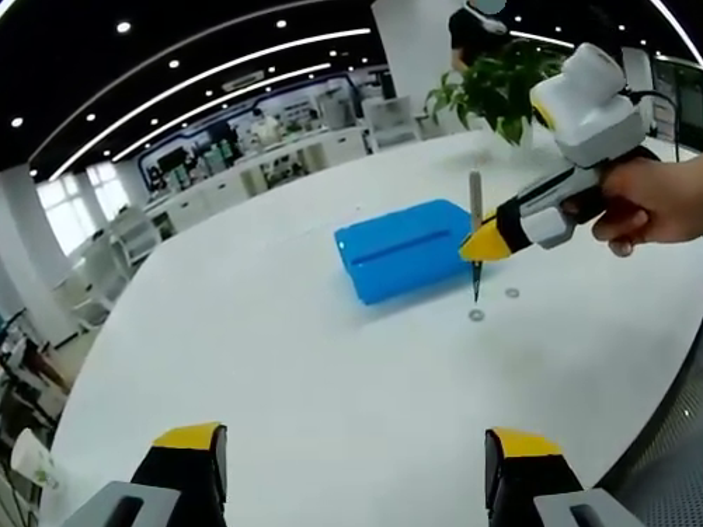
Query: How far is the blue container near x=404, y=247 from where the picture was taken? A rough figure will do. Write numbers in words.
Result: Forty-one centimetres
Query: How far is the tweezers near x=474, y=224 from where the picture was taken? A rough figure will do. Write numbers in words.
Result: Twenty-three centimetres
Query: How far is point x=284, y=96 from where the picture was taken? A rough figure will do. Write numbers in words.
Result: Four hundred fifty-nine centimetres
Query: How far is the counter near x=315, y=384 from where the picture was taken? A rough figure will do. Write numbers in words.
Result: Twenty-five centimetres
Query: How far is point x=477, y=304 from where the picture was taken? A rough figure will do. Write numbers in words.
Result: Twenty-eight centimetres
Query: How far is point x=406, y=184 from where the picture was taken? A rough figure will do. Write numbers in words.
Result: Sixty-eight centimetres
